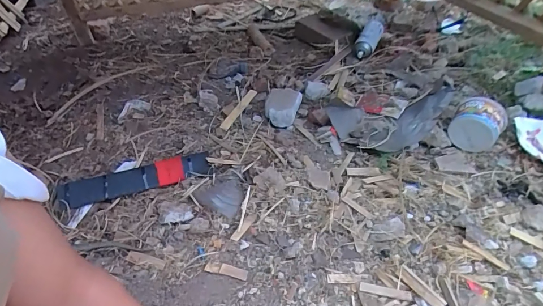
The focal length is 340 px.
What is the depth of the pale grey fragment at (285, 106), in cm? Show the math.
Opposite edges: (283, 88), (283, 128)
True size: about 10.1 cm
Apparent size = 128 - 88 = 40 px
Depth = focal length * true size / apparent size = 340 * 10.1 / 40 = 85.8 cm
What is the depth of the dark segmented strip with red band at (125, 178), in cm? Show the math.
Opposite edges: (57, 199), (207, 161)
True size: about 30.9 cm
Apparent size = sqrt((207 - 57)^2 + (199 - 161)^2) = 155 px
Depth = focal length * true size / apparent size = 340 * 30.9 / 155 = 67.8 cm
